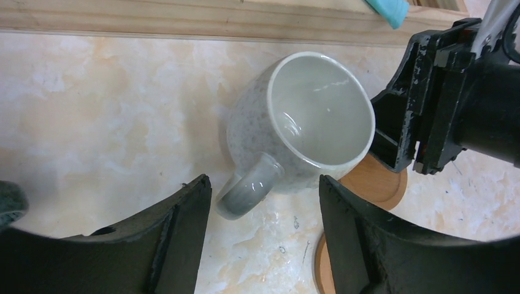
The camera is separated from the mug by 213 millimetres.
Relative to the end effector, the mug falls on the right.
